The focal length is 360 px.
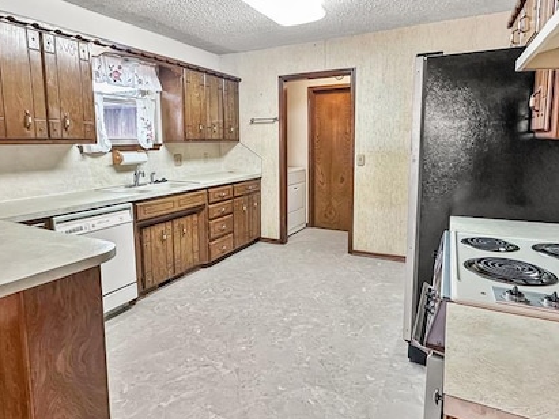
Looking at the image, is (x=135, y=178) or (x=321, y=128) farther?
(x=321, y=128)

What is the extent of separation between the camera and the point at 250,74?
14.9ft

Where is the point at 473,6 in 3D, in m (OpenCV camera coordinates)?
(1.68, -1.78, 3.06)

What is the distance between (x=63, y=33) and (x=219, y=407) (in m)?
2.65

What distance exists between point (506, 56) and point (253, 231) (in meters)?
3.38

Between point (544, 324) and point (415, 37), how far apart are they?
3.49 meters

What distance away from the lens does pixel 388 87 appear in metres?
3.85

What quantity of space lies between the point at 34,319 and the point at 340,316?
2.11 meters

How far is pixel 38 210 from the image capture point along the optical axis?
7.38 feet

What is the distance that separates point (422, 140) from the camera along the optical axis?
206cm

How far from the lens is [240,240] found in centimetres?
437

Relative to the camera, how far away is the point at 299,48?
4.21m

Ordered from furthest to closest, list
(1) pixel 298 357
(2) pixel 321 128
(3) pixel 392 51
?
(2) pixel 321 128
(3) pixel 392 51
(1) pixel 298 357

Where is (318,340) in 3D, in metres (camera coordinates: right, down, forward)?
(0.26, 0.87, 2.48)

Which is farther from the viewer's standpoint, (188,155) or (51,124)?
(188,155)

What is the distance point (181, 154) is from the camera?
163 inches

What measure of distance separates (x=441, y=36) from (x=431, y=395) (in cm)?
345

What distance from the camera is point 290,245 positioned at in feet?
15.4

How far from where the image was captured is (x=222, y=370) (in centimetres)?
215

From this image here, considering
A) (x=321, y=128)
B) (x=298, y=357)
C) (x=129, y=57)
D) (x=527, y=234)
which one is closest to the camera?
(x=527, y=234)

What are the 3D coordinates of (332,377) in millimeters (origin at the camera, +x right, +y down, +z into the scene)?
(294, 940, 2118)

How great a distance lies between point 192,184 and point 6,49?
186cm
